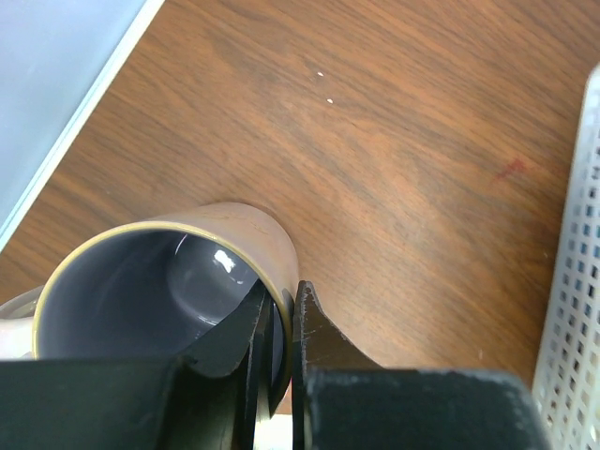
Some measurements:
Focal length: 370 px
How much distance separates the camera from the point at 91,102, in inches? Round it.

About 9in.

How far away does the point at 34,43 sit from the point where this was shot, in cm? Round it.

About 19cm.

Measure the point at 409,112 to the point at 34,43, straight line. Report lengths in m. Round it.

About 0.21m.

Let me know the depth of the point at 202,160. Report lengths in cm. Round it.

About 23cm.

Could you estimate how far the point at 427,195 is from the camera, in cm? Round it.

About 23cm.

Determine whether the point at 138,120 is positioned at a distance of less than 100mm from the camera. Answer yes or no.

No.

